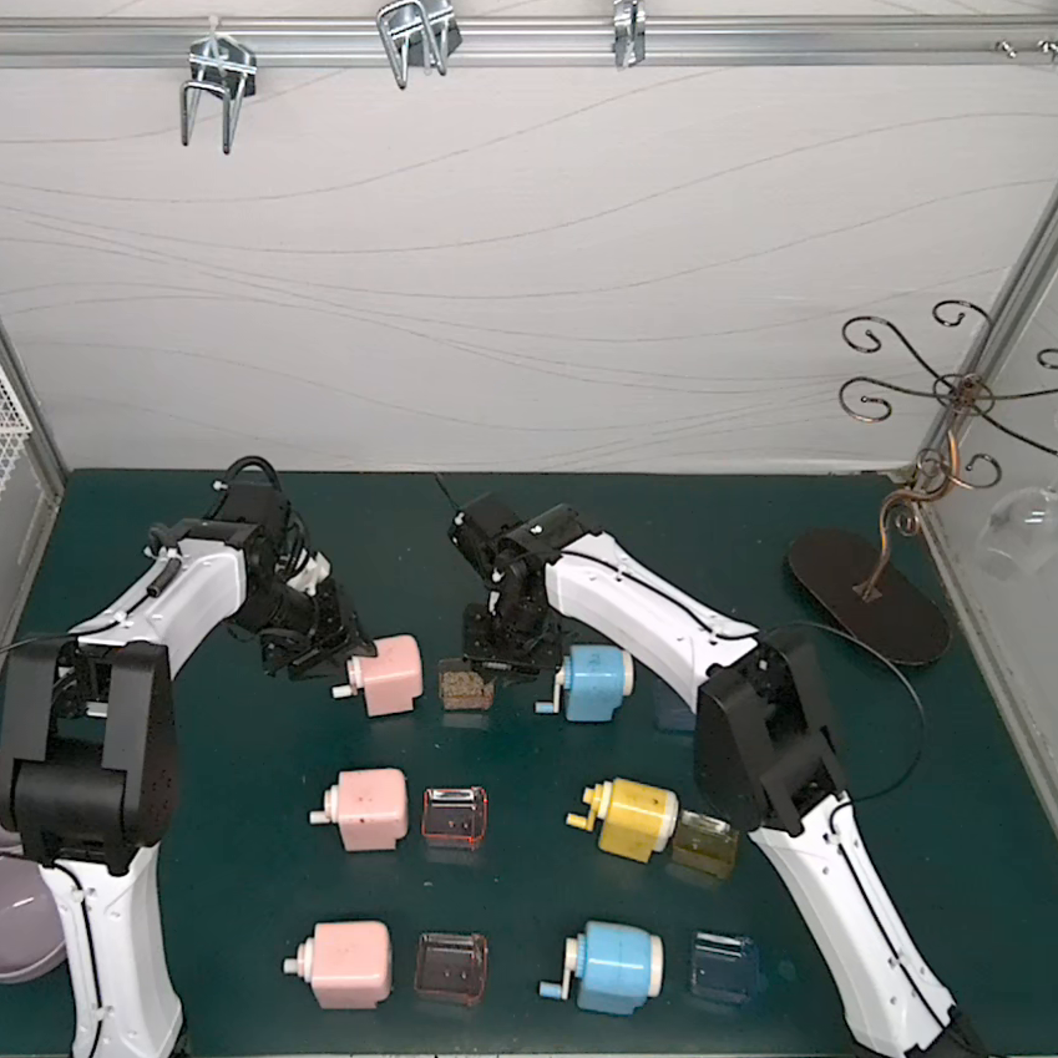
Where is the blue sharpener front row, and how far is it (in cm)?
(612, 967), 75.9 cm
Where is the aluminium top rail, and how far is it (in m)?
(1032, 38), 0.811 m
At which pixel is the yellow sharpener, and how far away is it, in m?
(636, 821), 0.852 m
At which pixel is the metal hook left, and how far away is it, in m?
(222, 66), 0.798 m
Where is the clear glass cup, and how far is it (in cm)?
(1019, 529), 89.5 cm
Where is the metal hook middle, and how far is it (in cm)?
(415, 30), 78.4 cm
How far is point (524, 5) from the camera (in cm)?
82.4
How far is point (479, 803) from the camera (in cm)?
92.6
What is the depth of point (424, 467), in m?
1.251
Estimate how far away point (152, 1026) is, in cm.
63.5
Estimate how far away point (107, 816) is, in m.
0.540
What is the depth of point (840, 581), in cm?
110.1
